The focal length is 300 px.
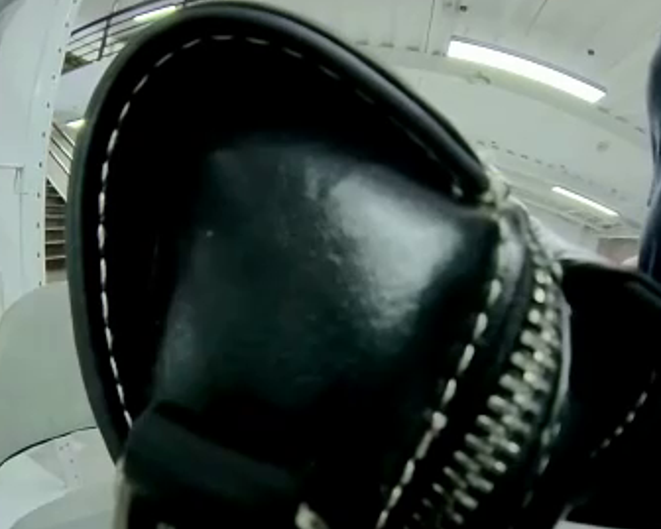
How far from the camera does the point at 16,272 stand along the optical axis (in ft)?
1.333

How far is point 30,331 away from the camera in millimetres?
333

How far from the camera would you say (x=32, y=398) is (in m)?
0.308

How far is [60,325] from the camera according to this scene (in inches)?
14.76

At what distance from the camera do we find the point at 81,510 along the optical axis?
0.278 m

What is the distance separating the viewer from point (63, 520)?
0.244 metres

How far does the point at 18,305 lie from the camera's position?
1.094ft

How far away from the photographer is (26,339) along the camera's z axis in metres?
0.324

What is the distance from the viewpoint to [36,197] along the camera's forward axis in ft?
1.444
